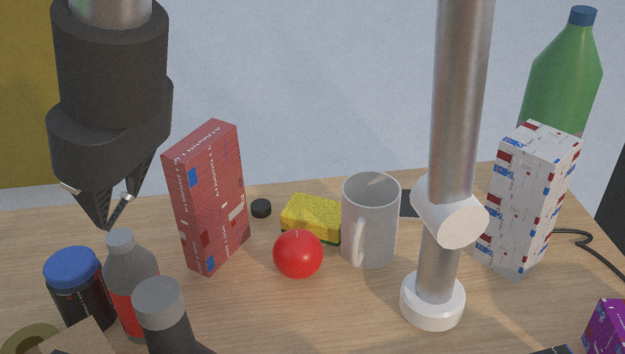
viewer distance to the bolt at (119, 209): 450 mm
camera range to the spot at (51, 282): 597 mm
the cap at (261, 208) observed depth: 822 mm
the bolt at (119, 209) to the cap at (261, 208) straight line: 382 mm
direct distance the mug at (369, 219)–the spot at (118, 108): 408 mm
